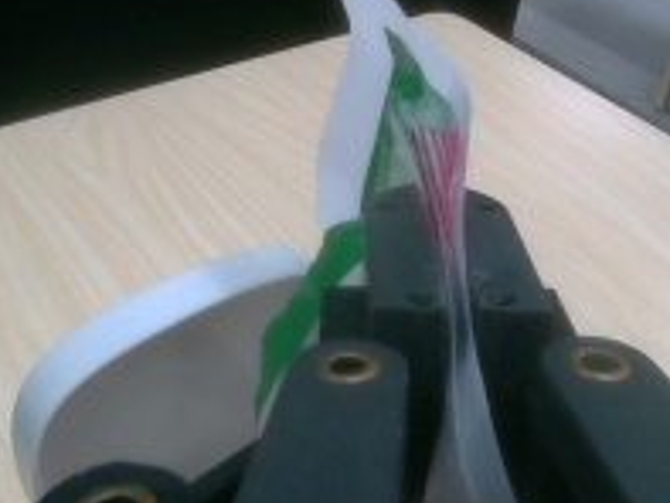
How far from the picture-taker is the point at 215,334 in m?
0.146

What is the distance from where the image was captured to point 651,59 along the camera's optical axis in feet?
6.353

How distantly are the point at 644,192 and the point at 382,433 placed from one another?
0.459 meters

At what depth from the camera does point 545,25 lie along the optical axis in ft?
6.983

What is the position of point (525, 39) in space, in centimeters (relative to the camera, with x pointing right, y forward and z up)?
(54.6, 205.8, 60.8)

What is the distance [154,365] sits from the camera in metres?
0.140

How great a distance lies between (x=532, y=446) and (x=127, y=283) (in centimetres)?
33.8

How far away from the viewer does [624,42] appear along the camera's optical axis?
2.014 meters

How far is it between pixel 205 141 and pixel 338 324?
413 mm

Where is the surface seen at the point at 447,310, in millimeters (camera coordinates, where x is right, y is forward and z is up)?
(12, 81, -6)

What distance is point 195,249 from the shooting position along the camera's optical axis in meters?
0.409

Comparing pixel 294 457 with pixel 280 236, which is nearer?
pixel 294 457

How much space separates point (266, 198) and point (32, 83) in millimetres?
514

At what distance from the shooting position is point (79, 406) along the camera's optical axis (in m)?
0.134

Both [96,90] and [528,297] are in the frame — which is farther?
[96,90]

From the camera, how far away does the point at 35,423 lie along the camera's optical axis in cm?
13.2

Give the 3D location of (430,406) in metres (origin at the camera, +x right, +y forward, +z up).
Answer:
(0.010, 0.081, -0.017)

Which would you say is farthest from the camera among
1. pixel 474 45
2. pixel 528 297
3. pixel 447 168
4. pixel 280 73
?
pixel 474 45

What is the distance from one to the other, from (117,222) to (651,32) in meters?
2.015

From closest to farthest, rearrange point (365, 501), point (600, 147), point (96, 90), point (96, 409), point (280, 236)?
1. point (365, 501)
2. point (96, 409)
3. point (280, 236)
4. point (600, 147)
5. point (96, 90)

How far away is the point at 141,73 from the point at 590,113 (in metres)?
0.577

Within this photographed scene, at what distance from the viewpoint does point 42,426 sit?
131mm

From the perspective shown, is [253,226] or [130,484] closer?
[130,484]
